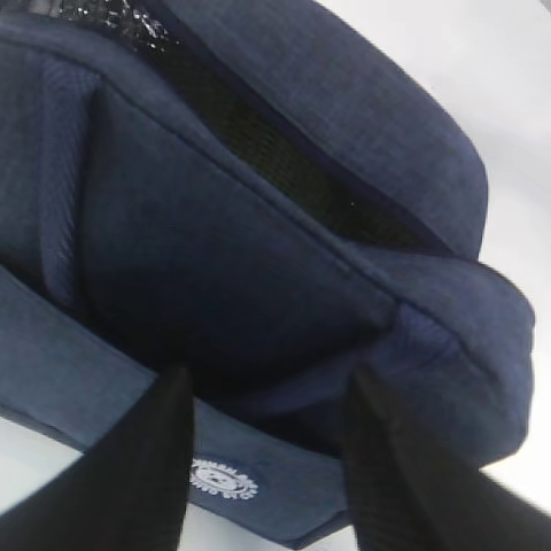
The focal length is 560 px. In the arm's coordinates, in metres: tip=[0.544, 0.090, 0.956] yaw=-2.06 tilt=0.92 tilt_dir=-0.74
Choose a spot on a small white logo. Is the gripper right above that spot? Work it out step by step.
Small white logo: at (214, 476)
Where the gripper would land: (146, 498)
Offset right in the image ≈ 0.015 m
Offset up in the image ≈ 0.001 m
Image right, in the arm's axes = (cos(yaw), sin(yaw)) = (cos(-2.06), sin(-2.06)) = (-0.470, -0.883)
Image up, in the arm's axes = (-sin(yaw), cos(yaw)) = (0.883, -0.470)
Move = offset right × image right + offset up × image up = 0.015 × (-0.470, -0.883) + 0.001 × (0.883, -0.470) = (-0.006, -0.014) m
Target = tip + move = (0.544, 0.090) + (-0.006, -0.014) = (0.538, 0.076) m
Distance to move = √((-0.006)² + (-0.014)²) = 0.015 m
Lined up (within 0.02 m)? 0.015 < 0.02, so yes
